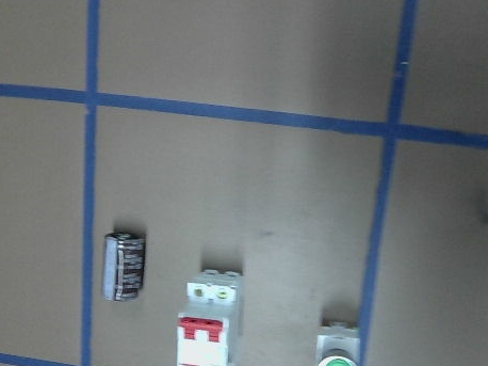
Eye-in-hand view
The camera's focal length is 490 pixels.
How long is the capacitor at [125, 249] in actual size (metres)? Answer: 0.059
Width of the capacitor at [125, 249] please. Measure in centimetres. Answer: 3.3
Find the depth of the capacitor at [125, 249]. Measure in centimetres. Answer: 41.5
